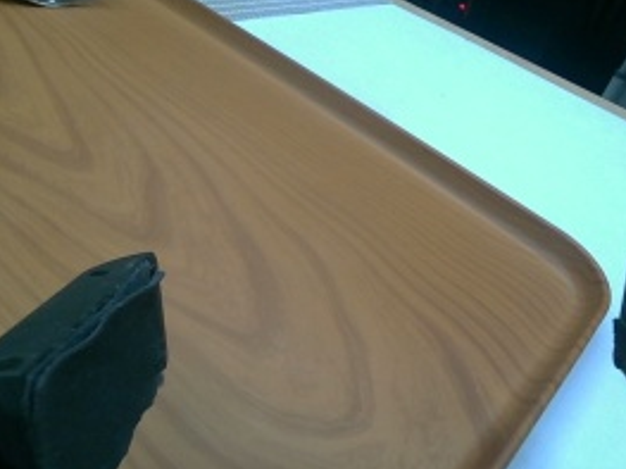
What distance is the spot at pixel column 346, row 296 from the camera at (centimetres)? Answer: 18 centimetres
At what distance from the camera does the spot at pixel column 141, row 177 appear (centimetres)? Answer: 21 centimetres
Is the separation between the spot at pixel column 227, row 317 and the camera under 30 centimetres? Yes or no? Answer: yes
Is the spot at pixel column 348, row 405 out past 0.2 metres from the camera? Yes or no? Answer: no
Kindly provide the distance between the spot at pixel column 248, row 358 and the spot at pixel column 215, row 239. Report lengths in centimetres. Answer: 5 centimetres
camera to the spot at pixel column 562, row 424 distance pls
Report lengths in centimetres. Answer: 16 centimetres
